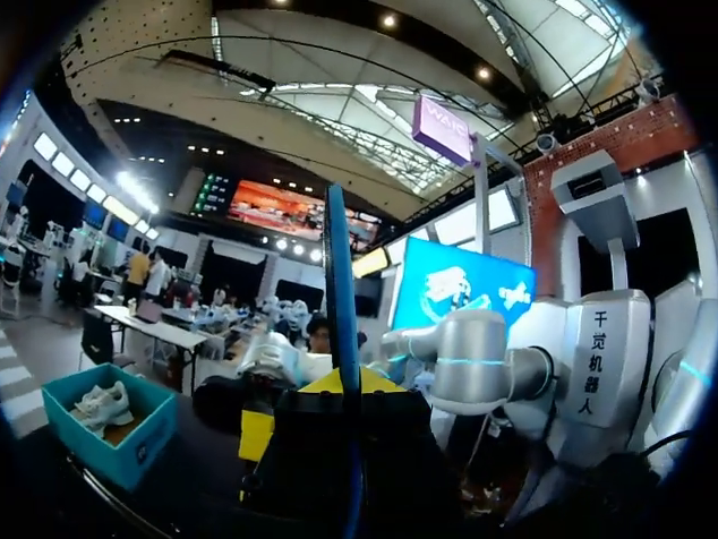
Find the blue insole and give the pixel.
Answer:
(339,292)

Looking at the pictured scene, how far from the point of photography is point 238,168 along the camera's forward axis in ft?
18.797

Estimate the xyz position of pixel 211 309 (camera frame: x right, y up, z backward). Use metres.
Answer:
(-2.481, -0.663, -3.439)

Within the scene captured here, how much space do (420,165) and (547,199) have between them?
3.830 meters

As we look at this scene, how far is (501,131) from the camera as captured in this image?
3.057m

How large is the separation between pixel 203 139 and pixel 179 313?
4993 mm

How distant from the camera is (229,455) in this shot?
0.473 m

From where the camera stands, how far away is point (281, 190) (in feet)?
20.684

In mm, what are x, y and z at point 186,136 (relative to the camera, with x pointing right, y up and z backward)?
(-4682, 3673, -4504)

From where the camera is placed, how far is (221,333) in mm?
3068

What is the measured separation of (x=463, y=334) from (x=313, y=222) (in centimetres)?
642.3

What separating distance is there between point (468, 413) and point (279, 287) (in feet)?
19.486

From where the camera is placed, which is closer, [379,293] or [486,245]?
[486,245]

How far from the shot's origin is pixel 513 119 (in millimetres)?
2901

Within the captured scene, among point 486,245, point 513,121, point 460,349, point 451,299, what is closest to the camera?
point 460,349

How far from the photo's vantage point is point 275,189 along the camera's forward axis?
626.0 centimetres

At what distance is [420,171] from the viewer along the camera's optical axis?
5430 mm

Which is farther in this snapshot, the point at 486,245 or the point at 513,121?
the point at 513,121
